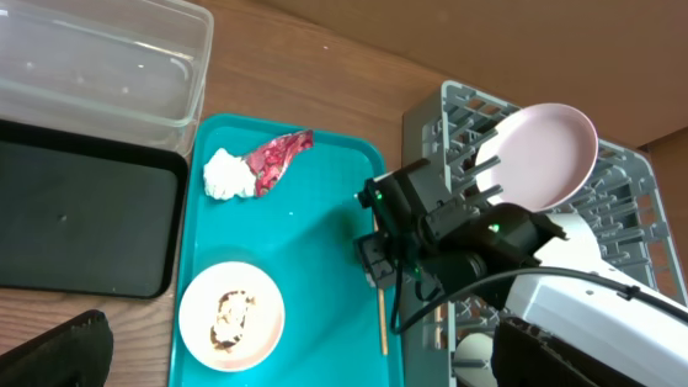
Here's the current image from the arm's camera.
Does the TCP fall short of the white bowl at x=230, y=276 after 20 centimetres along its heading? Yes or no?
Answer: Yes
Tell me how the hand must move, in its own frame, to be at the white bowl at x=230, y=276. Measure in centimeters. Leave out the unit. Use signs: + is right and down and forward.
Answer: [-9.0, 23.7, 32.3]
